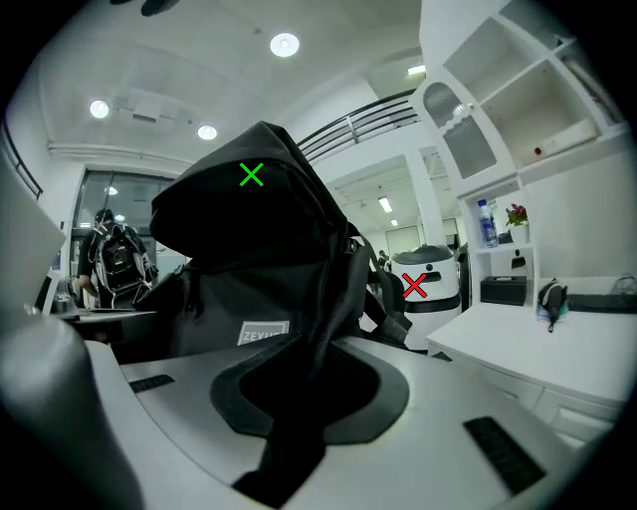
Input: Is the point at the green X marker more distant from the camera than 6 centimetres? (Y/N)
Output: Y
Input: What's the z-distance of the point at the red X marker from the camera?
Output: 108.4 centimetres
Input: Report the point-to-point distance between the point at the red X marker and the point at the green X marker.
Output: 132.5 centimetres
